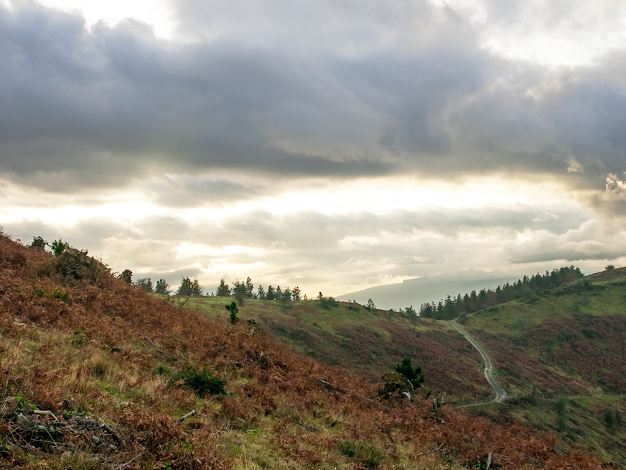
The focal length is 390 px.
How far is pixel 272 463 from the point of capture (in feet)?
25.1

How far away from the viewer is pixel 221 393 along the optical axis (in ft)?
36.0

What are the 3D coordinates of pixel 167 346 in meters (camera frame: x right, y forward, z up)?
(-4.98, 13.70, -3.83)

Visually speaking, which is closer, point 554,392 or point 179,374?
point 179,374

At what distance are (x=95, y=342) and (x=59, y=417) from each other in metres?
5.64

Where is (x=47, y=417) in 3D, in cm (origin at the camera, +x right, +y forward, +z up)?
(-388, 591, -267)

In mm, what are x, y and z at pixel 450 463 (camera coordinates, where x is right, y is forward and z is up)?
(4287, 11988, -7105)

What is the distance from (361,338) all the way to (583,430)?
38.8m

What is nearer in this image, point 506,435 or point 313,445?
point 313,445

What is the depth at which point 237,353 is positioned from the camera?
14914 mm

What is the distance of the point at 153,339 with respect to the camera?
13.9m

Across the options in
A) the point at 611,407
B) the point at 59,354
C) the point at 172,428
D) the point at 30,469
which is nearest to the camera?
the point at 30,469

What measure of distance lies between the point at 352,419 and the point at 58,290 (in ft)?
38.2

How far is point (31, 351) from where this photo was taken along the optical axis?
29.9 ft

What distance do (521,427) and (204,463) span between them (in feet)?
49.7

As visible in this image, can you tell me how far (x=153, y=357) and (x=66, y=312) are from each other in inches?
143

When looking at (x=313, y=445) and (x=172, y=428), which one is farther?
(x=313, y=445)

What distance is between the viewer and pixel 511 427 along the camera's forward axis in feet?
52.1

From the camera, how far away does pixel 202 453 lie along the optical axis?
21.8 feet

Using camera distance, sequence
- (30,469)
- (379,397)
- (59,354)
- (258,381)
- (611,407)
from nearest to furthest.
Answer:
1. (30,469)
2. (59,354)
3. (258,381)
4. (379,397)
5. (611,407)

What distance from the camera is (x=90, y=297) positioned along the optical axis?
16.0m

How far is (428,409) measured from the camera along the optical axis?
15923mm

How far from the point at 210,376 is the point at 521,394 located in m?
77.3
